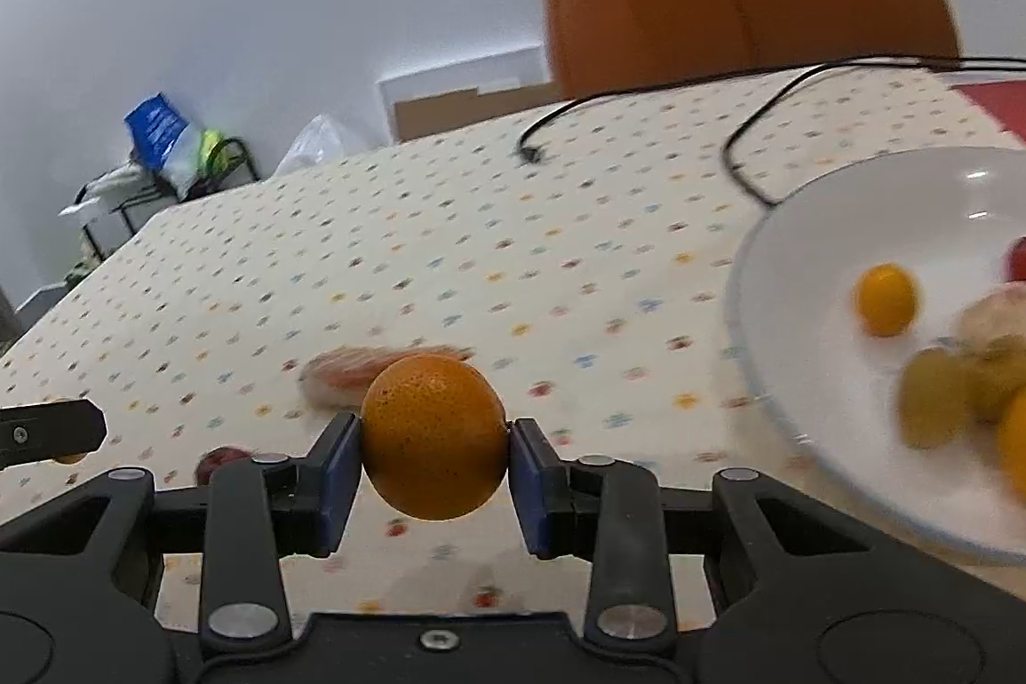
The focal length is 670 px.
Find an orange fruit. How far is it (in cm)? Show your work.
Pixel: (432, 420)
Edge pixels: (430, 356), (438, 520)
Size in pixels = sqrt((438 - 430)^2 + (520 - 356)^2) = 164 px
Actual size: about 3.5 cm
Depth = focal length * actual size / size in pixels = 670 * 3.5 / 164 = 14.3 cm
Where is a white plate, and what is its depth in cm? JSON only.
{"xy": [945, 216], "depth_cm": 22.0}
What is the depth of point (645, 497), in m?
0.09
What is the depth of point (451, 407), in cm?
13.2
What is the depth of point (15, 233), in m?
2.44
